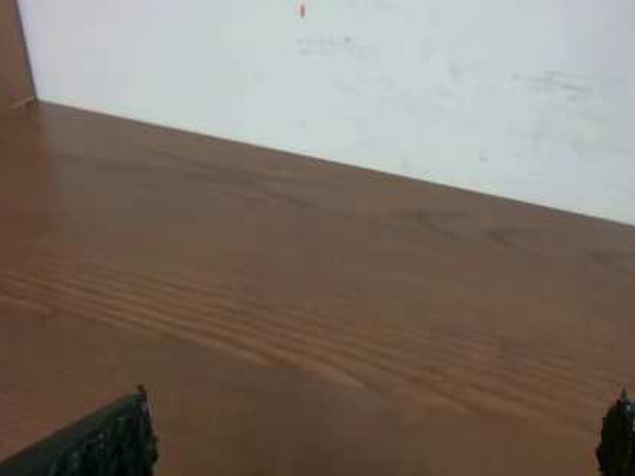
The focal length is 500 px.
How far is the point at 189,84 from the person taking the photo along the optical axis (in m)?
0.648

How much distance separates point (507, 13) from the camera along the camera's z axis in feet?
1.647

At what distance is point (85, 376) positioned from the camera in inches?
12.50

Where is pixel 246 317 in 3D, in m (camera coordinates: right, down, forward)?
(-0.050, 0.058, 0.372)

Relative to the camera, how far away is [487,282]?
43.4cm

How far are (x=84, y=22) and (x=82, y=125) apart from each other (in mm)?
124

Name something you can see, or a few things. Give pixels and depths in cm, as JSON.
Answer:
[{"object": "pale wall", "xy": [502, 64], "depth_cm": 52.5}]

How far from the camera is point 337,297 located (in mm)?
401

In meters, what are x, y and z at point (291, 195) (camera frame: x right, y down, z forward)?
(-0.026, -0.045, 0.546)

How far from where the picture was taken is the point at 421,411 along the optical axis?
0.306 m

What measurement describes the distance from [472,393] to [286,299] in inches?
6.14

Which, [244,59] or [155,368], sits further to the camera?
[244,59]

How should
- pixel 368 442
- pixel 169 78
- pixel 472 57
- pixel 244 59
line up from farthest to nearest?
pixel 169 78 > pixel 244 59 > pixel 472 57 > pixel 368 442

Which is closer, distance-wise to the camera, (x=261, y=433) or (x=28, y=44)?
(x=261, y=433)

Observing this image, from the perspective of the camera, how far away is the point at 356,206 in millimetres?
538

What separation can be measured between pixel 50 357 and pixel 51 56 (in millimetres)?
500

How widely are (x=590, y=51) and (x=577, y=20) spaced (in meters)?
0.035

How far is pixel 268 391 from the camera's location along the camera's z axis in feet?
1.031
